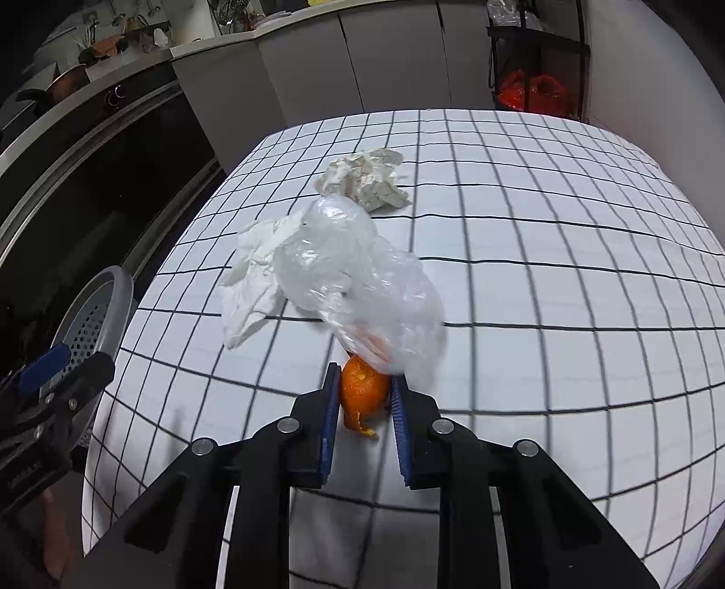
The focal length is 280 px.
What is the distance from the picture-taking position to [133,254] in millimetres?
448

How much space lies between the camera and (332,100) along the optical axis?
35.19 inches

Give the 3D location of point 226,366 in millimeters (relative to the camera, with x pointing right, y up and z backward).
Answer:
(-87, -36, -159)

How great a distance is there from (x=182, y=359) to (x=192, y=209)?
629 millimetres

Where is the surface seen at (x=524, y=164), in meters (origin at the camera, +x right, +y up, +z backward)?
(0.166, 0.150, -0.224)

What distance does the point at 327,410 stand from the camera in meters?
0.085

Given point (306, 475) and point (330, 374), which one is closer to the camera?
point (306, 475)

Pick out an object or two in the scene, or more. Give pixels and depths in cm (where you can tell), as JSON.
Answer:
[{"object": "orange peel", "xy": [363, 394], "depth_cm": 10.5}, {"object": "checked tablecloth", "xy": [544, 272], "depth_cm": 14.8}, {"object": "crumpled paper ball", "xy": [367, 179], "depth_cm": 18.7}, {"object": "clear plastic bag", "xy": [357, 280]}, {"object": "white tissue", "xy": [253, 276], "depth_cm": 17.9}]

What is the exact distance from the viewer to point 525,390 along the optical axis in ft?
0.374

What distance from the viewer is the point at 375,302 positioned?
116 millimetres

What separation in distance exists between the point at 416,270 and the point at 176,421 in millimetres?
175

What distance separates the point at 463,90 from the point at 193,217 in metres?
1.029

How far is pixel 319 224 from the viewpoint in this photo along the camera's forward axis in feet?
0.531

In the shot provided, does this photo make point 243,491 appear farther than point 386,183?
No

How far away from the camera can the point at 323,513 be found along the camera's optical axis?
0.330 ft

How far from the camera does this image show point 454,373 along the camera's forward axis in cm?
12.8

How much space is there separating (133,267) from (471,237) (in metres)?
0.644

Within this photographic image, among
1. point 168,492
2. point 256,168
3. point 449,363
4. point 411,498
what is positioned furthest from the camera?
point 256,168
